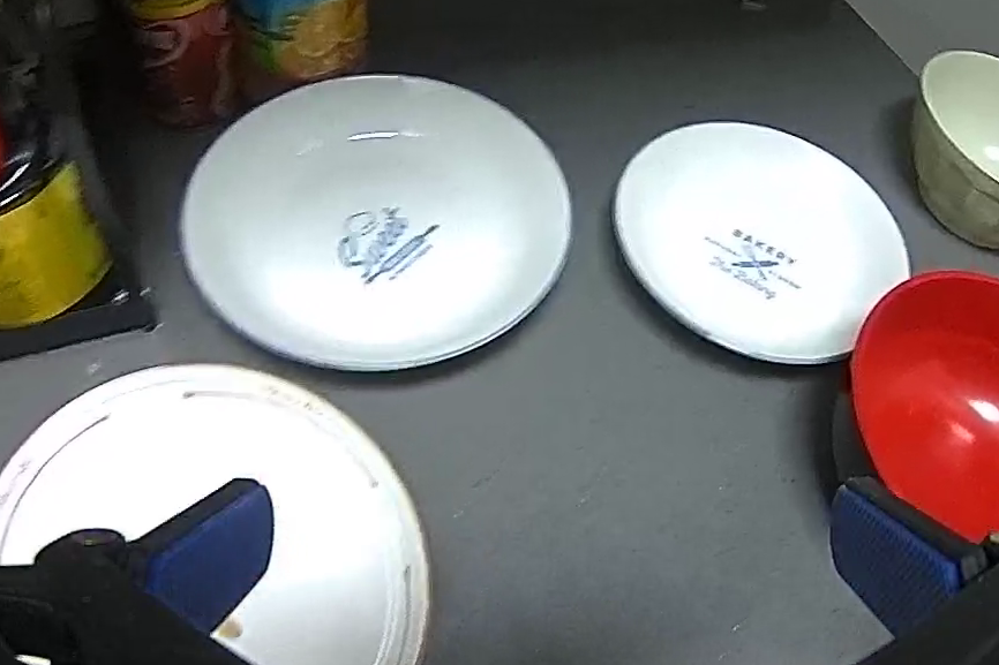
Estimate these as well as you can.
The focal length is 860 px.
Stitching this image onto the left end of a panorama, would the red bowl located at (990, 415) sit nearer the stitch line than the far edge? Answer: yes
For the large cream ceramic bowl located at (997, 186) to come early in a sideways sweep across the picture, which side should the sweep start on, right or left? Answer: right
